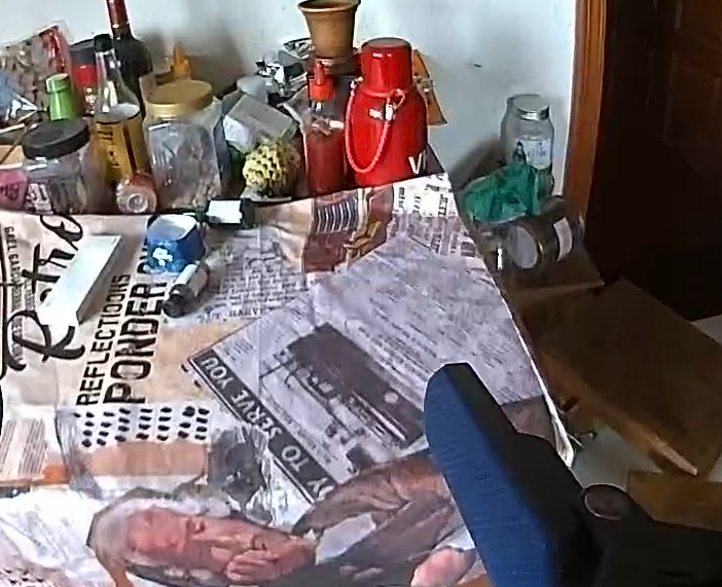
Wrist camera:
> Camera distance of the surface at (15, 160) (centimetres)? Answer in a sentence.
That's 76.9 centimeters.
> Need the closer of the surface at (471, 231) and the surface at (237, 564) to the camera. Answer in a sentence.
The closer one is the surface at (237, 564).
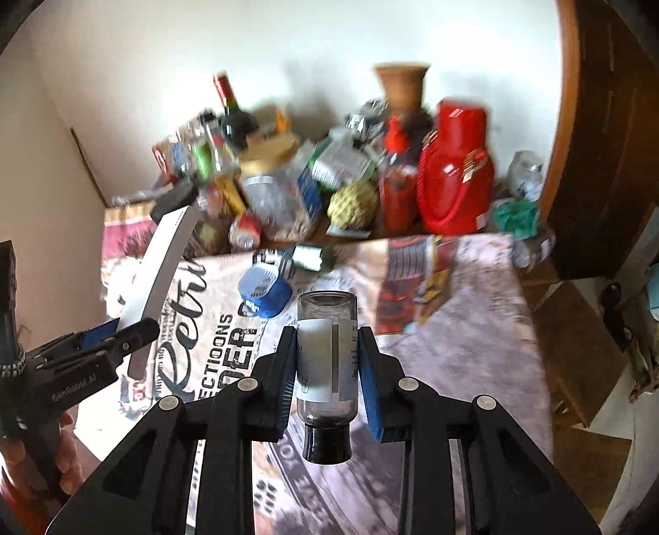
> Camera distance of the surface at (307, 260) (centimetres)? Answer in a sentence.
That's 34.7 centimeters.
> Need the closer of the surface at (499, 180) and the surface at (270, 218) to the camera. Answer in a sentence.
The closer one is the surface at (270, 218).
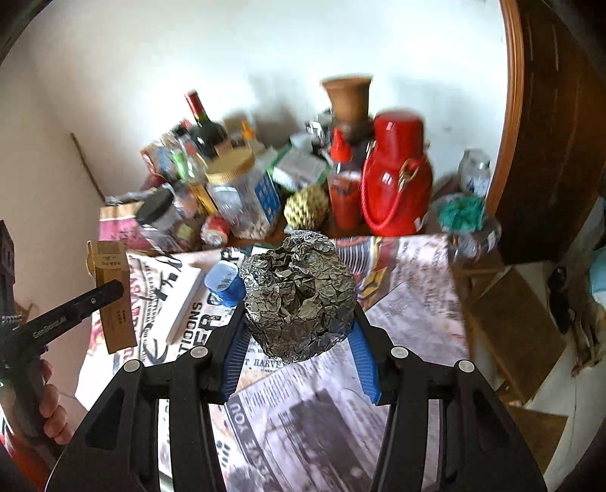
> Camera distance of the surface at (148, 230) (centimetres)? Answer in a sentence.
That's 36.8 centimeters.
> Need the closer of the surface at (488, 290) and the surface at (310, 58) to the camera. Answer in a sentence.
The closer one is the surface at (310, 58).
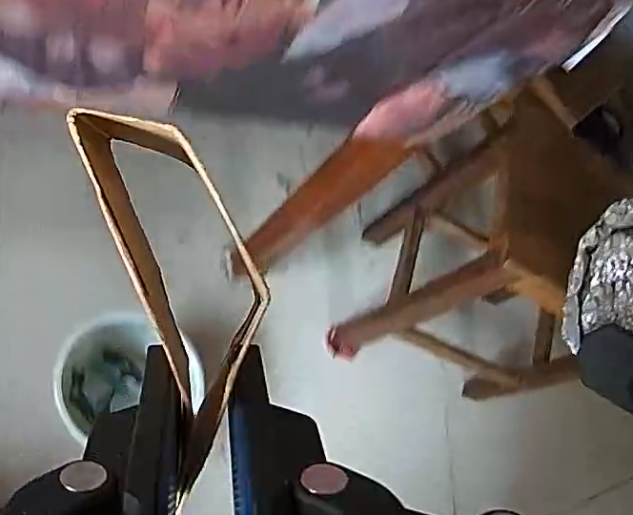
> Camera distance of the surface at (259, 491) (centimetres)? Answer in a sentence.
That's 7.8 centimeters.
> Need the closer of the surface at (379, 239) and the surface at (585, 395) to the camera. Answer in a sentence.
The closer one is the surface at (379, 239).
